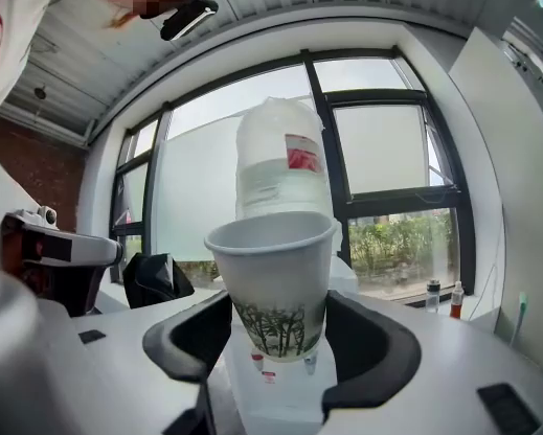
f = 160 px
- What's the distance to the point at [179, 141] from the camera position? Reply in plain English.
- The z-distance from the camera to the point at [179, 141] is 4.7 ft.
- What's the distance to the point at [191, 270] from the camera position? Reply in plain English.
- The z-distance from the camera to the point at [191, 270] is 4.1 ft.
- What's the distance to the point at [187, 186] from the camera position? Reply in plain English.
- The z-distance from the camera to the point at [187, 186] is 4.3 ft.
